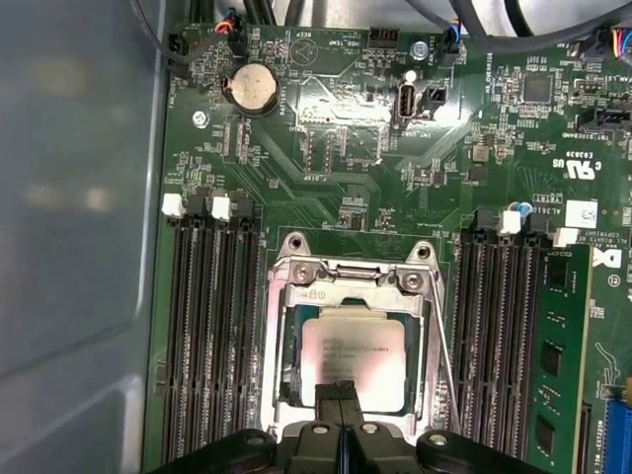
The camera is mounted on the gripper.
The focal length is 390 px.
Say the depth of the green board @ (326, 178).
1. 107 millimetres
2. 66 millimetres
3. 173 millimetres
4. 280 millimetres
3

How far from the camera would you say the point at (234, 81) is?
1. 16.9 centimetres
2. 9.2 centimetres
1

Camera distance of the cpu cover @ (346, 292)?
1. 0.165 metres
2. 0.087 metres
1

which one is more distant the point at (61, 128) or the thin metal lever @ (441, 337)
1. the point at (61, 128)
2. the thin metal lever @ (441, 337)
2

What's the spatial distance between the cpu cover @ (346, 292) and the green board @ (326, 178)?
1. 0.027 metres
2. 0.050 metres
2

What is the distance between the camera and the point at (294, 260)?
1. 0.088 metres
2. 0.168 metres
2

